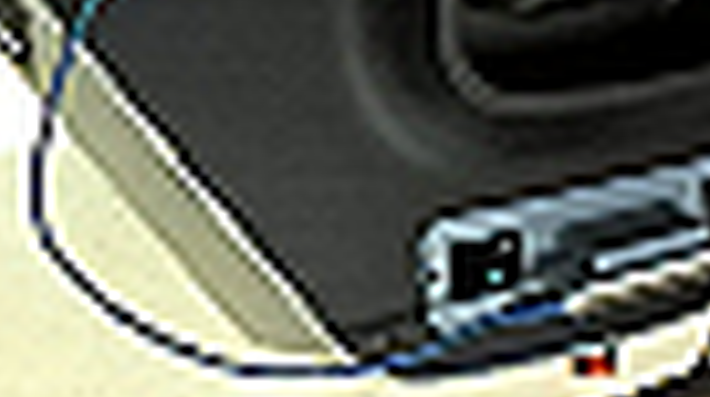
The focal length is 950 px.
Estimate depth: the surface at (610, 57). Report lengths in centimetres.
about 47.1 cm
Estimate depth: the surface at (360, 182). Report lengths in centimetres.
about 41.5 cm
Estimate depth: the surface at (349, 26). Report lengths in centimetres.
about 39.7 cm
Estimate depth: the surface at (548, 99). Report lengths in centimetres.
about 41.6 cm
Estimate depth: the surface at (600, 47). Report lengths in centimetres.
about 48.9 cm
Estimate depth: the surface at (579, 141). Report lengths in centimetres.
about 46.4 cm
Depth estimate for the surface at (631, 287), please. Report lengths in centimetres.
about 48.1 cm
